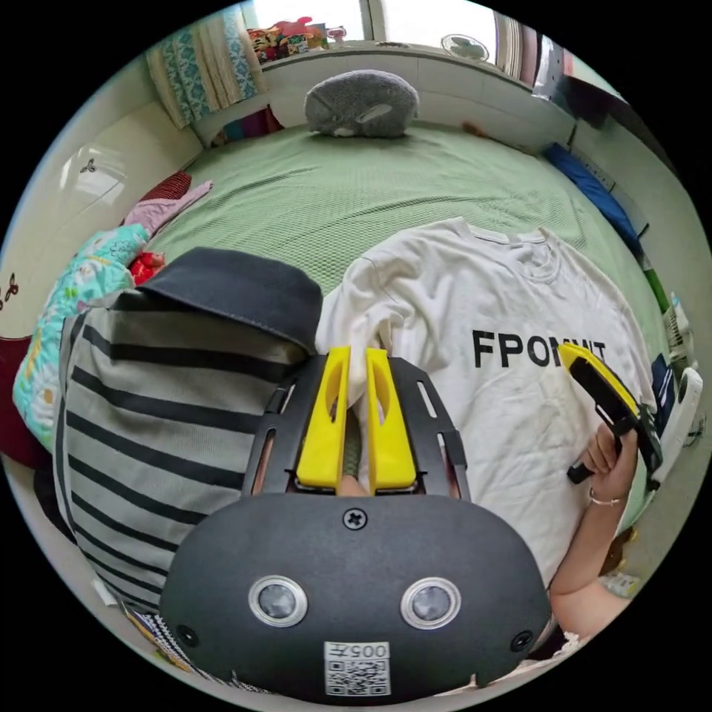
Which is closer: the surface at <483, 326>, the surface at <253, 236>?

the surface at <483, 326>

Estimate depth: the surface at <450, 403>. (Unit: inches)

about 8.4 in

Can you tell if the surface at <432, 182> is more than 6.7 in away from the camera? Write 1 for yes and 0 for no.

1

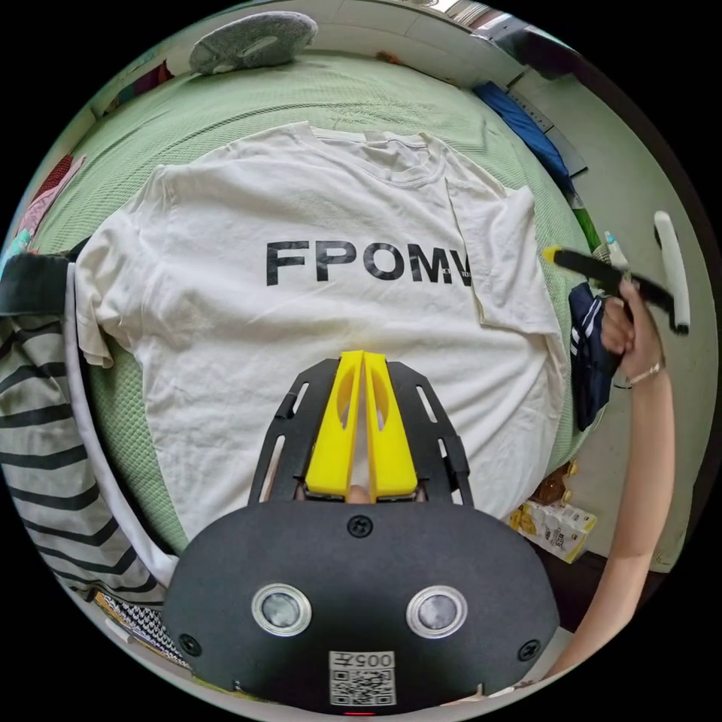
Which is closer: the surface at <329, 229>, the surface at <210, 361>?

the surface at <210, 361>

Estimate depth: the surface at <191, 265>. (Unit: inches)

about 5.5 in

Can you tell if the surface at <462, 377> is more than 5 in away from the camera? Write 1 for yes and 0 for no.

1

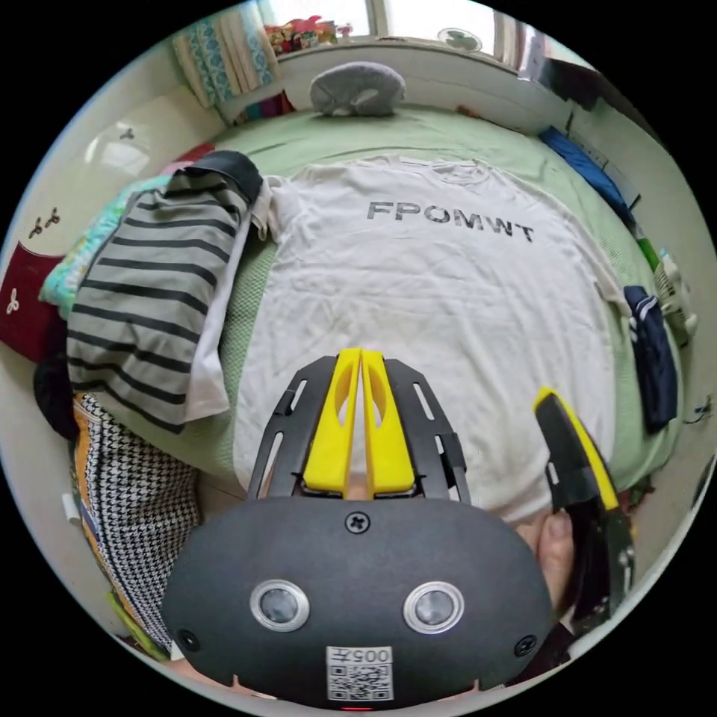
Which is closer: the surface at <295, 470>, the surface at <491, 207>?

the surface at <295, 470>

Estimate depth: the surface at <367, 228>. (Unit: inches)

about 11.3 in

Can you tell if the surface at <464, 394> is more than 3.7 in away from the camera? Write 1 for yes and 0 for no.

1

